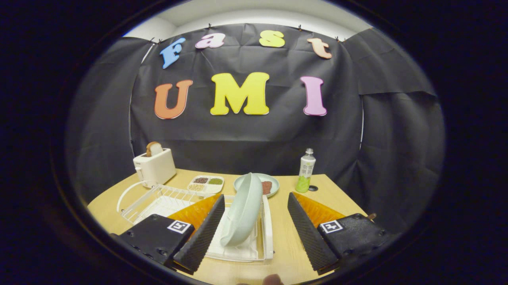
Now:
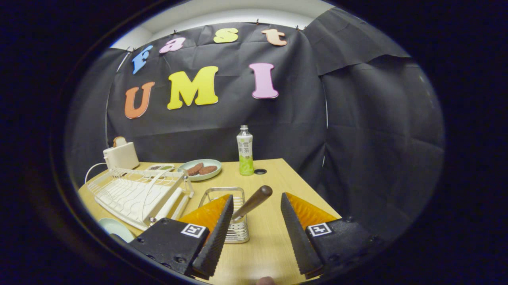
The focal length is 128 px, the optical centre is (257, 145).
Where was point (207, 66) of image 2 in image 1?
[257, 72]
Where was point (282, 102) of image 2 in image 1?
[327, 119]
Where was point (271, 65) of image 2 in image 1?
[321, 81]
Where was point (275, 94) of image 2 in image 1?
[324, 112]
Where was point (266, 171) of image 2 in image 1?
[317, 188]
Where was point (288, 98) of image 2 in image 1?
[332, 115]
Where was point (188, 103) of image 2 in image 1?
[235, 110]
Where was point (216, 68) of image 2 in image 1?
[267, 75]
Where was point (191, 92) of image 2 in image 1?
[239, 99]
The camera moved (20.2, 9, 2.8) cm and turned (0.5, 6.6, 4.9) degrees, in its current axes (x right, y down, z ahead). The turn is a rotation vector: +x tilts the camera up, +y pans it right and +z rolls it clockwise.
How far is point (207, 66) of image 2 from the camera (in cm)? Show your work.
In image 1: (257, 72)
Lens distortion: too large to triangulate
Depth by eye ≈ 63.1 cm
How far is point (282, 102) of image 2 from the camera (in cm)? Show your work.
In image 1: (327, 119)
Lens distortion: too large to triangulate
Depth by eye ≈ 75.3 cm
